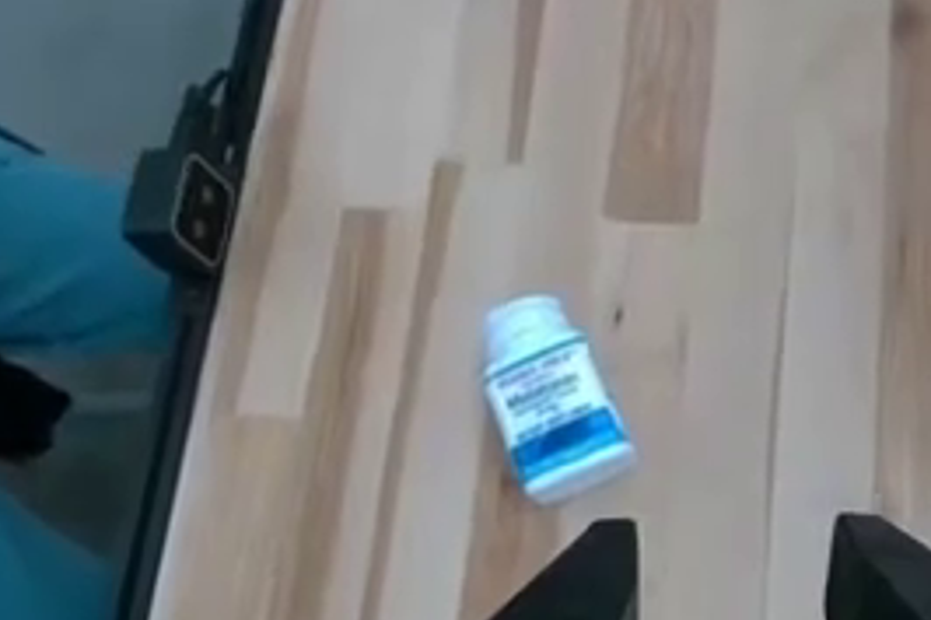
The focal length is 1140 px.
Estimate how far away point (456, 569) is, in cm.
50.7
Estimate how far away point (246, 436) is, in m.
0.535
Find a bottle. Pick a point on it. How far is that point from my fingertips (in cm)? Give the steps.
Where the fingertips would meet: pixel (746, 567), depth ≈ 10.9 cm
Bottle: pixel (558, 418), depth ≈ 48.5 cm
Forward = object depth - fingertip depth = 48.5 - 10.9 = 37.6 cm
Right of the fingertips ≈ -4.4 cm
Down from the fingertips ≈ 0.0 cm
Straight-line distance = √(forward² + right² + down²) = √(37.6² + (-4.4)² + 0.0²) = 37.9 cm
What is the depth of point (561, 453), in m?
0.480
